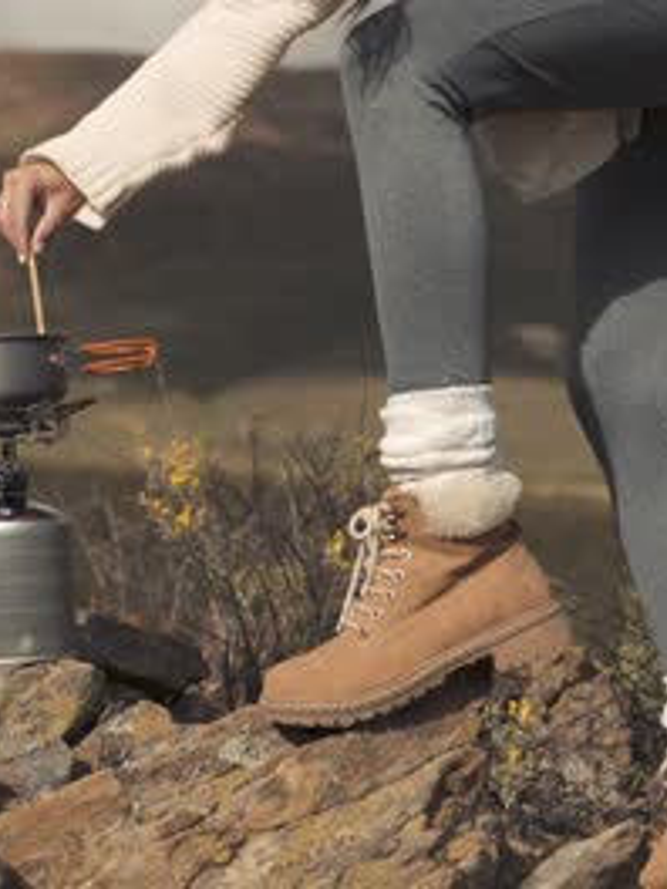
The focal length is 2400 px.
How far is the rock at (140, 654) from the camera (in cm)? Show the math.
Edge pixels: (75, 637), (206, 676)
Real size ~ 30.6 cm
Size in pixels = sqrt((206 - 75)**2 + (676 - 637)**2) = 137 px
Distance from the camera = focal length * real size / size in pixels = 2400 * 30.6 / 137 = 536.1 cm
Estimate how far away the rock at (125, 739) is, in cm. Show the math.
Edge pixels: (76, 761), (170, 711)
Real size ~ 20.5 cm
Size in pixels = sqrt((170 - 76)**2 + (761 - 711)**2) = 106 px
Distance from the camera = focal length * real size / size in pixels = 2400 * 20.5 / 106 = 464.2 cm
